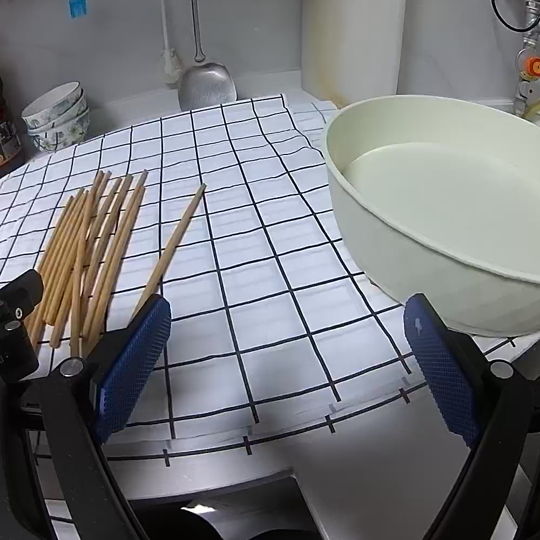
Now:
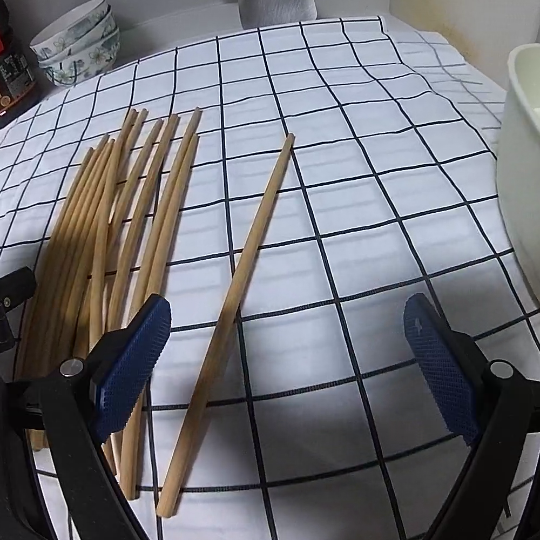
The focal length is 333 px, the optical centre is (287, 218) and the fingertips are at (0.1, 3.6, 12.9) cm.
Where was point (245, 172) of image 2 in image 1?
[172, 208]
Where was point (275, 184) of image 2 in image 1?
[189, 213]
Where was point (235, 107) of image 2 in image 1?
[170, 169]
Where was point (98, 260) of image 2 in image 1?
[79, 258]
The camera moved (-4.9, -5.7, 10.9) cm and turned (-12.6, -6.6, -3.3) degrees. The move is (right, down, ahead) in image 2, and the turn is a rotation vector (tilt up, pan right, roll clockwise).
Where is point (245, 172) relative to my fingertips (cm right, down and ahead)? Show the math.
Match in image 1: (172, 208)
Lens distortion: small
With the camera's turn undone = (172, 208) rotated by (12.6, 6.6, 3.3) degrees = (213, 129)
Disparity in y = 129 - 172 = -43 px
Pixels from centre = 129 - 218 = -89 px
Depth = (focal length * move down - pixels from centre * move ahead) / disparity = (333 * (-5.7) - (-89) * 10.9) / (-43) = (-1898.1 - (-970.1)) / (-43) = -928 / (-43) = 21.6 cm
Right of the camera = (x - centre x) * depth / focal length = (245 - 287) * 21.6 / 333 = -2.7 cm
Down from the camera = (y - centre y) * depth / focal length = (172 - 218) * 21.6 / 333 = -3.0 cm
Offset = (right, down, depth) - fingertips = (-2.7, -3.0, 21.6) - (0.1, 3.6, 12.9) = (-2.8, -6.6, 8.7) cm
Is that point where the fingertips would close? no
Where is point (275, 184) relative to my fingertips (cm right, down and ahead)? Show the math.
Match in image 1: (189, 213)
Lens distortion: small
With the camera's turn undone = (189, 213) rotated by (12.6, 6.6, 3.3) degrees = (230, 135)
Disparity in y = 135 - 184 = -49 px
Pixels from centre = 135 - 218 = -83 px
Depth = (focal length * move down - pixels from centre * move ahead) / disparity = (333 * (-5.7) - (-83) * 10.9) / (-49) = (-1898.1 - (-904.7)) / (-49) = -993.4 / (-49) = 20.3 cm
Right of the camera = (x - centre x) * depth / focal length = (275 - 287) * 20.3 / 333 = -0.7 cm
Down from the camera = (y - centre y) * depth / focal length = (184 - 218) * 20.3 / 333 = -2.1 cm
Offset = (right, down, depth) - fingertips = (-0.7, -2.1, 20.3) - (0.1, 3.6, 12.9) = (-0.8, -5.7, 7.4) cm
Is that point where the fingertips would close? no
